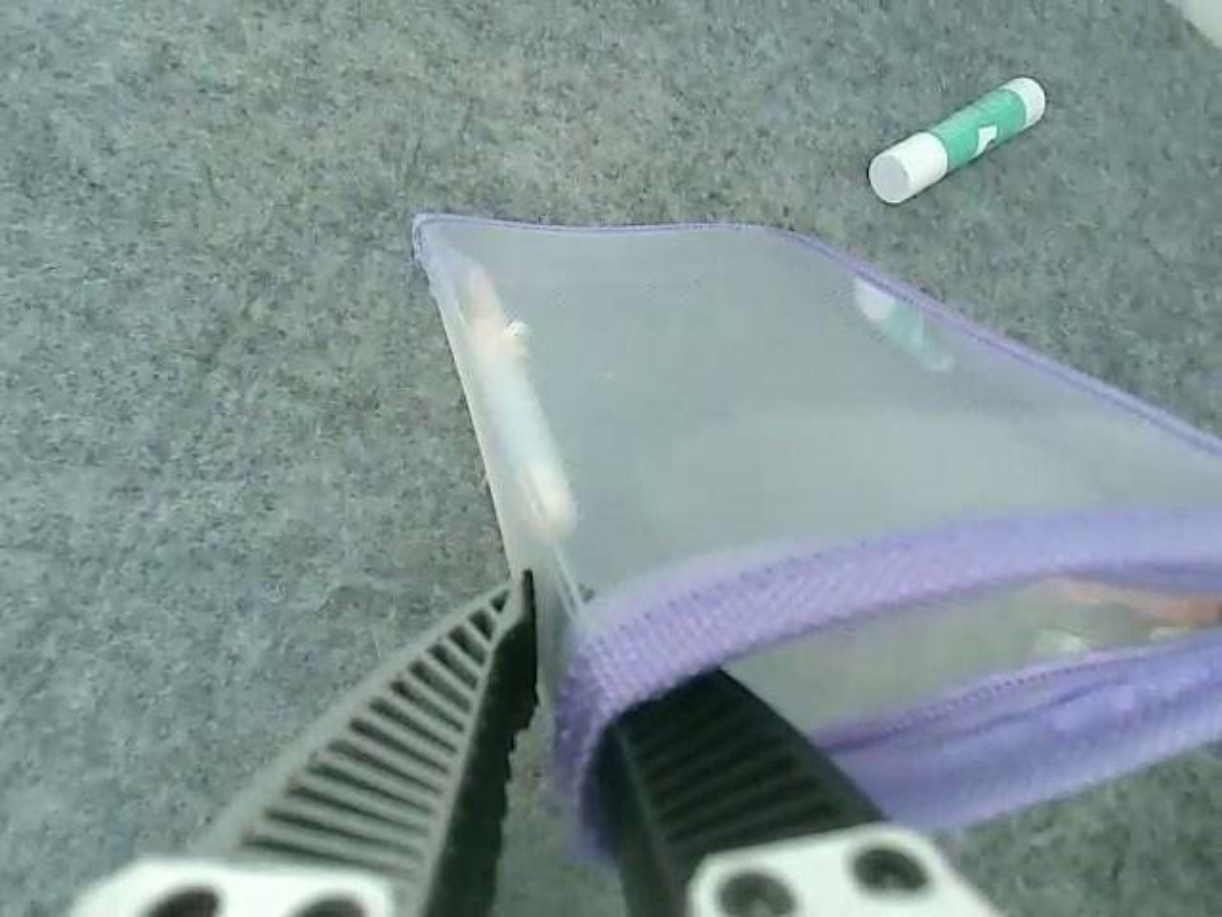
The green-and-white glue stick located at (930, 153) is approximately 2 cm in width.
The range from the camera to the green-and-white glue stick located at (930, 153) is 34 cm.
